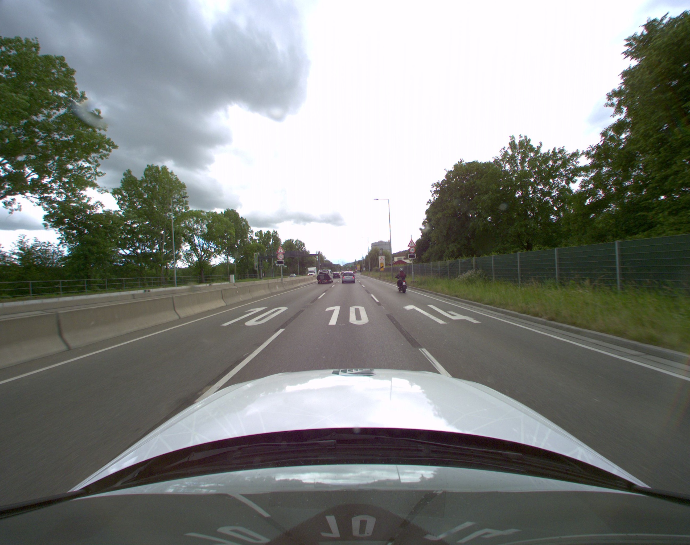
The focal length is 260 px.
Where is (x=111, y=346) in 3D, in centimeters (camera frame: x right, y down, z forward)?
(-511, 160, 553)

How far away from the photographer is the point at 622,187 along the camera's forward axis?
593 inches

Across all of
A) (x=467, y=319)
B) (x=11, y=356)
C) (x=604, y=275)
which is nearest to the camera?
(x=11, y=356)

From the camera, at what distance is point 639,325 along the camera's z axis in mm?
5239

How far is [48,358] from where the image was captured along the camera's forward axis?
4.78m

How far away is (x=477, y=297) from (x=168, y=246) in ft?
138

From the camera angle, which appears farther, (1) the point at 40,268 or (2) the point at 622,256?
(1) the point at 40,268

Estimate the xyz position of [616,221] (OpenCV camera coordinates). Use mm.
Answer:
(12927, -2366, 12511)

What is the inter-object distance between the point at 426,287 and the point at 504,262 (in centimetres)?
547

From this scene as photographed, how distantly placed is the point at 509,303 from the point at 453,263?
13724 millimetres

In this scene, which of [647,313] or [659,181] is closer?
[647,313]

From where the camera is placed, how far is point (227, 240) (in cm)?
5599

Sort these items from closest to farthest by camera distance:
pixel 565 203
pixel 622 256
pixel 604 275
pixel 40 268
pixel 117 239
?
1. pixel 622 256
2. pixel 604 275
3. pixel 565 203
4. pixel 40 268
5. pixel 117 239

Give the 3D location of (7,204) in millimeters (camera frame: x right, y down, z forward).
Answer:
(-29654, -5681, 22371)

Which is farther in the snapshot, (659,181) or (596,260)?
(659,181)

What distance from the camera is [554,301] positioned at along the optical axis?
7.98m

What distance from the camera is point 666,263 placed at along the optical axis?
7.14m

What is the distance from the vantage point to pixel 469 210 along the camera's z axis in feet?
102

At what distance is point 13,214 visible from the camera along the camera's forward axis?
22742 millimetres

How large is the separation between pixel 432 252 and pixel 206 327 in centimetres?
3048

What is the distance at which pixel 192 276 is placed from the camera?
181 feet

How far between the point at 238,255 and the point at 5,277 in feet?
162

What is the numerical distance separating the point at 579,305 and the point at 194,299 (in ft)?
42.0
